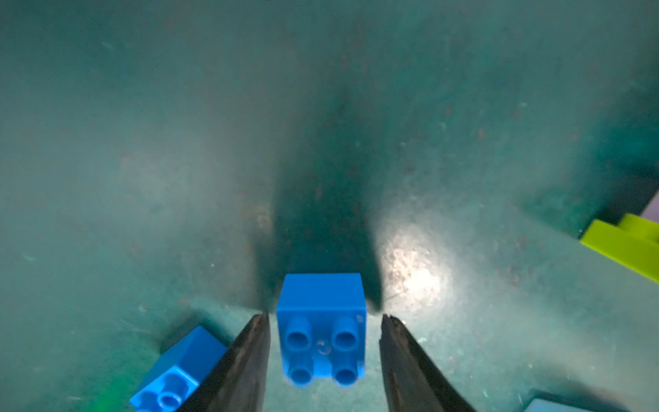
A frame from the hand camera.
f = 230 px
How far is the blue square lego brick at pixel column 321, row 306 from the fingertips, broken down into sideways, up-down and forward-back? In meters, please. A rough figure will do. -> 0.00 meters left, then 0.02 meters up, then 0.01 meters back
